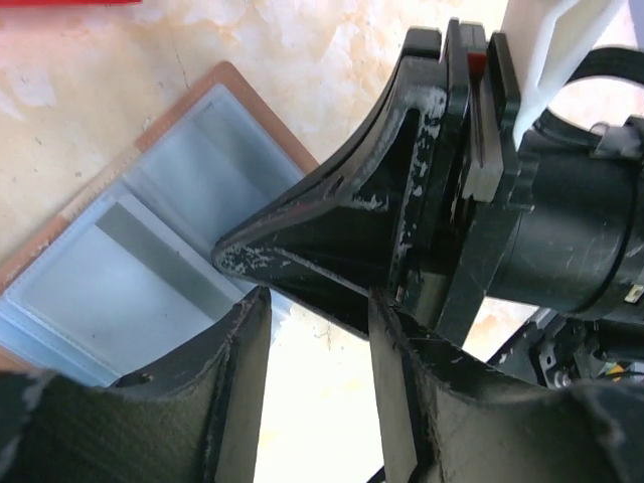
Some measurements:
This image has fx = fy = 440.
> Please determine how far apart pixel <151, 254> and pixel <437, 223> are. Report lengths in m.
Just about 0.119 meters.
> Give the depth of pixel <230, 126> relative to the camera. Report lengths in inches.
Approximately 8.1 inches.
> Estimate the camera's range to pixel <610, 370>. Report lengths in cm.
It's 38.6 centimeters away.
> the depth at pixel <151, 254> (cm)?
Approximately 18.1 centimeters.
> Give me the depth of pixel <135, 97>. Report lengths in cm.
Maybe 18.1 centimeters.
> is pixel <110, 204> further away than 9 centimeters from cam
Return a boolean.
True
